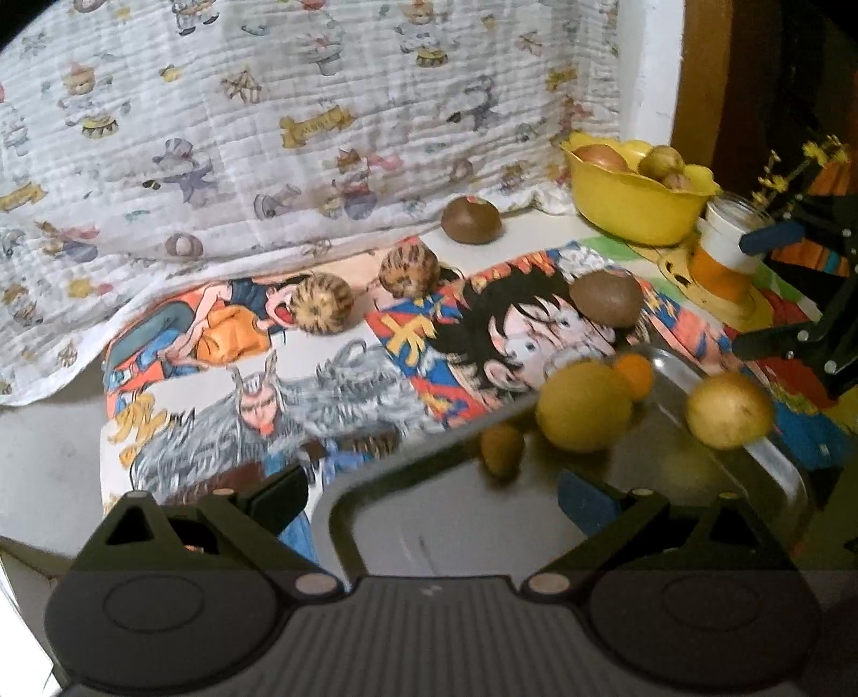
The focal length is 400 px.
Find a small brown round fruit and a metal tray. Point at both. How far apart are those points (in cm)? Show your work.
Small brown round fruit: at (502, 441), depth ≈ 22.9 cm
Metal tray: at (418, 511), depth ≈ 21.7 cm
Gap across the image ≈ 6.2 cm
Depth gap = 22.9 - 21.7 = 1.2 cm
Distance = √(gap across the image² + depth gap²) = √(6.2² + 1.2²) = 6.3 cm
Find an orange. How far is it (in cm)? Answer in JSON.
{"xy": [633, 366], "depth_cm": 25.8}
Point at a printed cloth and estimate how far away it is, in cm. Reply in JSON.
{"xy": [180, 143], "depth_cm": 24.4}
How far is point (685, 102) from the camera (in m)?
0.39
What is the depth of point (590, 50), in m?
0.36
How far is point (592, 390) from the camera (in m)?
0.22
